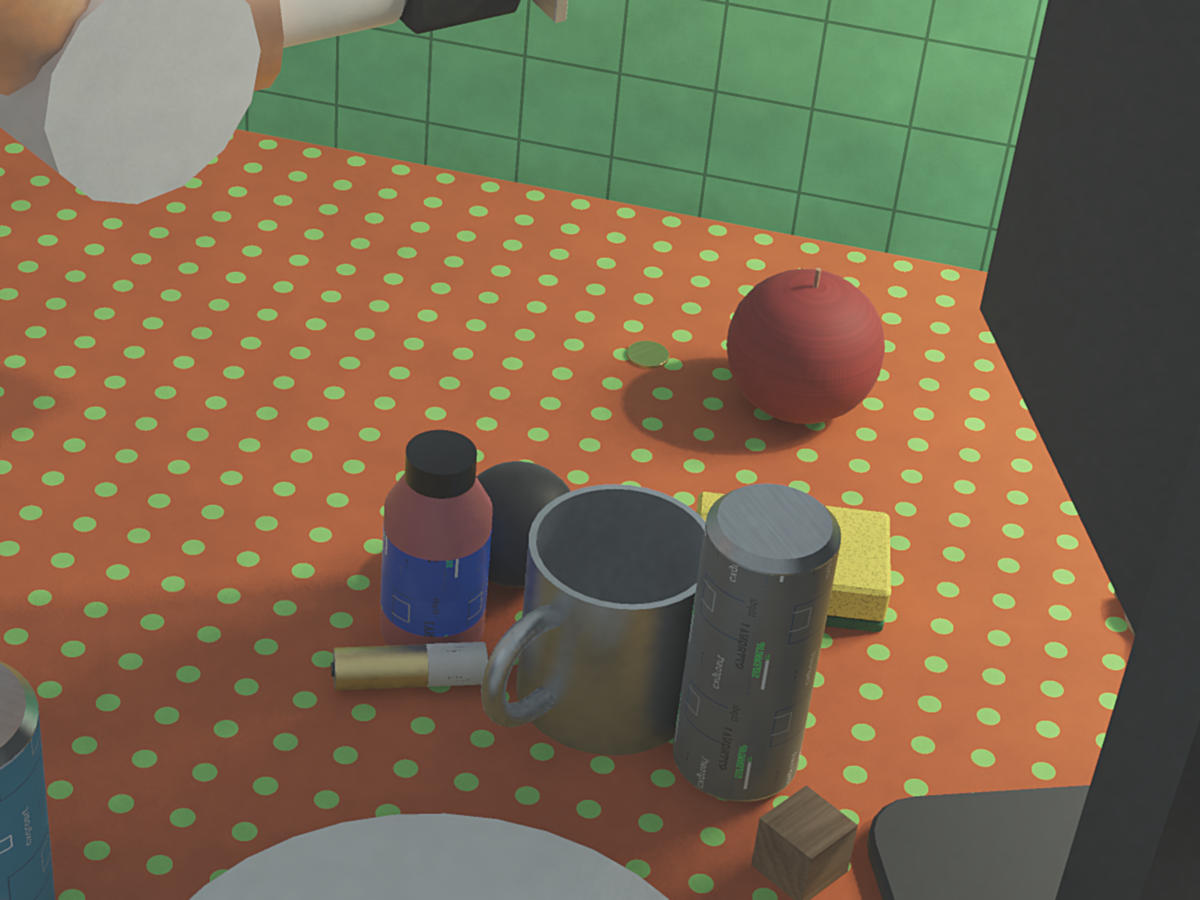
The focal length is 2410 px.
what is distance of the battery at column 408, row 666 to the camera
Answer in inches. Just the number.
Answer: 40.3
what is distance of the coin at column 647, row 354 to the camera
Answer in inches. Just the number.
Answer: 48.7
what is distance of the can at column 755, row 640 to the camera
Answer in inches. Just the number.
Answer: 37.0
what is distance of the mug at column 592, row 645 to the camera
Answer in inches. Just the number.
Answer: 38.5
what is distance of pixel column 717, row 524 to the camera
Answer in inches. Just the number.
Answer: 36.6
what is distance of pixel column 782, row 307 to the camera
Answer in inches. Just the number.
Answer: 45.8
